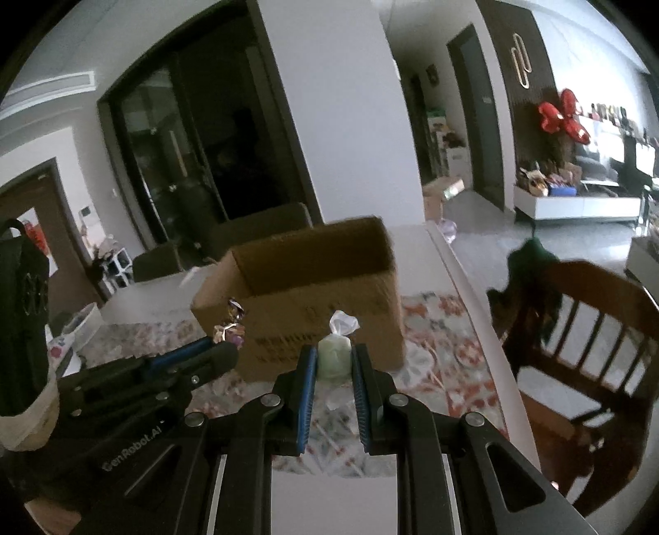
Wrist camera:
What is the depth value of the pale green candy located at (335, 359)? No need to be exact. That's 12 centimetres.
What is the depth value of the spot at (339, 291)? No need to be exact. That's 23 centimetres.
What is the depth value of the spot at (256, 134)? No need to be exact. That's 139 centimetres.
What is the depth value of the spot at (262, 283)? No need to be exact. That's 41 centimetres.
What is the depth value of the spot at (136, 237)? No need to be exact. That's 168 centimetres.
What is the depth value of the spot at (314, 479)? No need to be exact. That's 21 centimetres.
